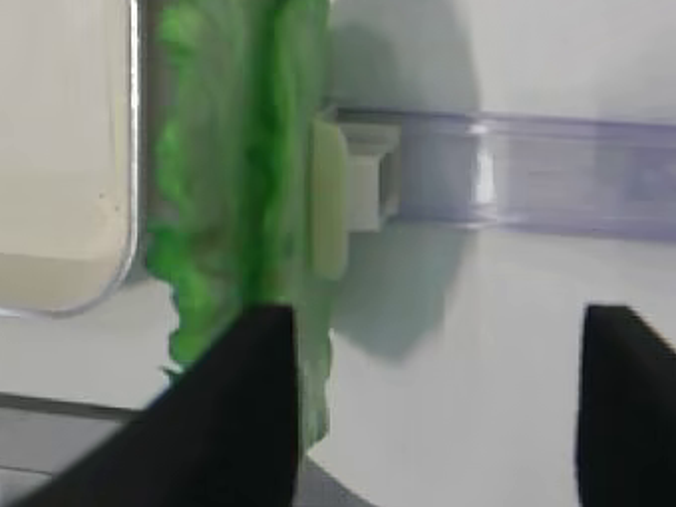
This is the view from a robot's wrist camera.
What's the distance between the spot at (x=500, y=398) and the spot at (x=132, y=223), in centimetres? Number only.
12.2

Can you tell if the spot at (x=265, y=175) is more than 10 centimetres away from the camera? Answer yes or no.
Yes.

depth of the spot at (x=434, y=108)
[centimetres] Number only.
28.1

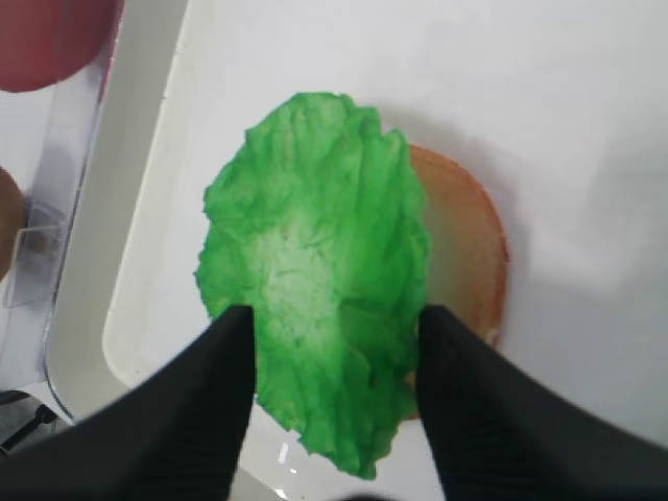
What's the distance between the spot at (x=644, y=377) and the spot at (x=190, y=266), in centimetres? Number only.
17.9

Can you tell if the spot at (x=529, y=111) is more than 9.7 centimetres away from the camera? Answer yes or no.
Yes.

depth of the spot at (x=550, y=180)
[centimetres] Number only.
16.4

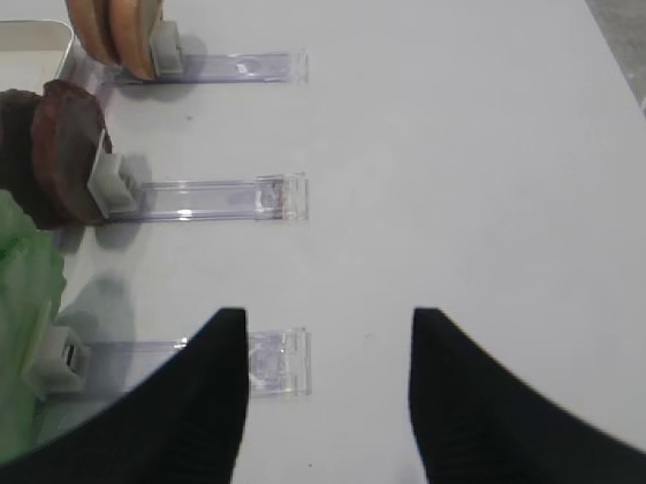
What's the distance between the spot at (x=531, y=450) and the spot at (x=127, y=266), in centimetres? Number only.
34.7

Can you tell if the spot at (x=607, y=275) is more than 30 centimetres away from the camera? Answer yes or no.
Yes.

depth of the spot at (x=127, y=266)
[centimetres] Number only.
37.7

